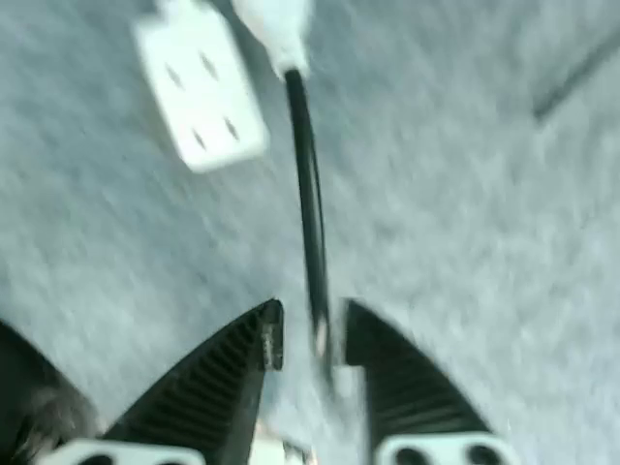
Which is nearer in depth, the surface at (329, 125) or the surface at (397, 350)? Reply in plain English.
The surface at (397, 350).

need distance the surface at (115, 120) to the surface at (397, 350)
Reply in plain English.
Straight line: 13.2 centimeters.

Which is the more distant of the surface at (248, 125) and the surface at (401, 429)? Reply in plain English.
The surface at (248, 125) is the farther one.

How far from the camera would you say the surface at (187, 110) is? Reply in plain English.
It's roughly 14.5 centimeters from the lens.

I'd like the distance from the camera to the surface at (115, 120). Reply in plain English.
That's 16.4 centimeters.

